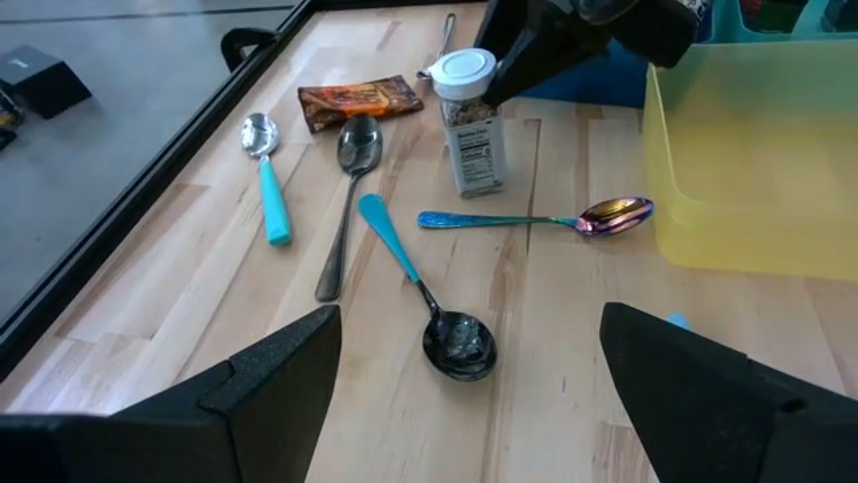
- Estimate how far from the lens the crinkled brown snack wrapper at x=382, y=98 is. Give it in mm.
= 470
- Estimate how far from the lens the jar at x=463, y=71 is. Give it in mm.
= 293
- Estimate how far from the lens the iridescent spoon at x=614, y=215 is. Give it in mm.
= 315
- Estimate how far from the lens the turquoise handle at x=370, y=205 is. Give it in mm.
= 371
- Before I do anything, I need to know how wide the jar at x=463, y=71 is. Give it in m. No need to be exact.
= 0.04
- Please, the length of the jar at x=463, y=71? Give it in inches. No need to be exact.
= 4
